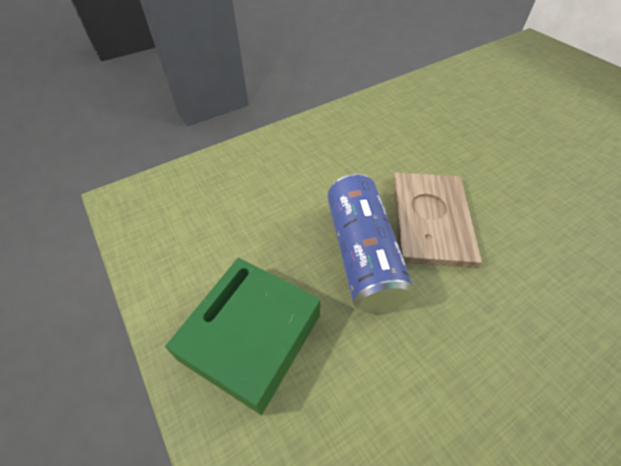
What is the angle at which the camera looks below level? about 52 deg
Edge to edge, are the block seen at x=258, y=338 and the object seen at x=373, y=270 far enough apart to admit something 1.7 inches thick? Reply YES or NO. NO
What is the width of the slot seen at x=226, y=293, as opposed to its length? about 0.4 inches
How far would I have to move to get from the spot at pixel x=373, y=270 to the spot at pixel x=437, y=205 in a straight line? about 6.0 inches
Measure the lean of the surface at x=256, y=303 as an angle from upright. about 90 deg
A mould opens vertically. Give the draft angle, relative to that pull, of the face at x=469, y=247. about 90 deg
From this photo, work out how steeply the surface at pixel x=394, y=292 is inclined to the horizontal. about 89 deg
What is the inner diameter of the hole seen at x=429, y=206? about 1.5 inches
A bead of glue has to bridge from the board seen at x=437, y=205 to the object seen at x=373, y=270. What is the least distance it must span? about 0.5 inches
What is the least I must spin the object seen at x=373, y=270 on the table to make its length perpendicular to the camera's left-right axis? about 9 deg
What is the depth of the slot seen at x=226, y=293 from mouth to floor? about 0.7 inches
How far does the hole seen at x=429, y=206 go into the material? about 0.2 inches
